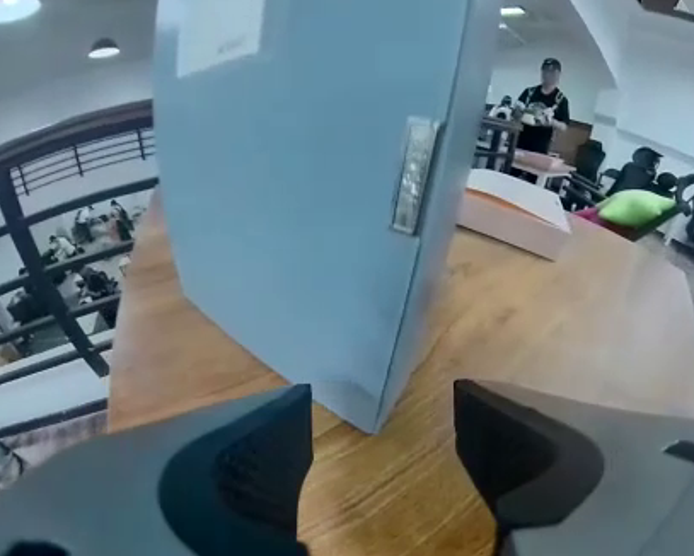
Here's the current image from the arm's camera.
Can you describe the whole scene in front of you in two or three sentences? My two gripper fingers are reaching over a wooden surface towards a tall, smooth panelled object with a metallic piece near its edge. A low, pale box sits behind it on the same surface. Dark railings overlook a lower area on the left, and a person in dark clothes stands in the room at the back right.
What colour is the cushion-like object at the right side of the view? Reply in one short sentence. It is bright green.
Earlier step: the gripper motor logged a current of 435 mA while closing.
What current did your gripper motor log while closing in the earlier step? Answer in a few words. 435 mA
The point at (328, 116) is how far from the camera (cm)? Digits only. 8.6
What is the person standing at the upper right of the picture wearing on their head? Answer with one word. Cap
